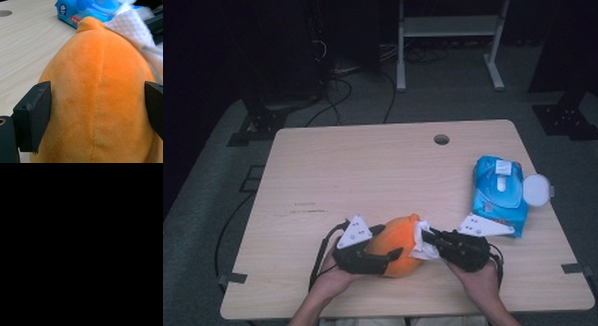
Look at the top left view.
Q: Give me the range from the camera to the pack at (89, 9).
A: Around 31.4cm.
Q: At what distance from the camera does point (121, 36) appear?
A: Around 12.3cm.
Q: distance from camera to the wipe at (133, 25)?
A: Around 11.9cm.
Q: between point (127, 153) and point (111, 13) which is further from camera
A: Point (111, 13).
Q: Can you estimate how far the pack at (89, 9) is from the wipe at (133, 25)?
A: Around 22.4cm.
Q: distance from point (106, 138) to point (158, 125)?
A: Around 2.9cm.
Q: Find the distance between point (105, 111) and the camera.
A: Around 7.8cm.
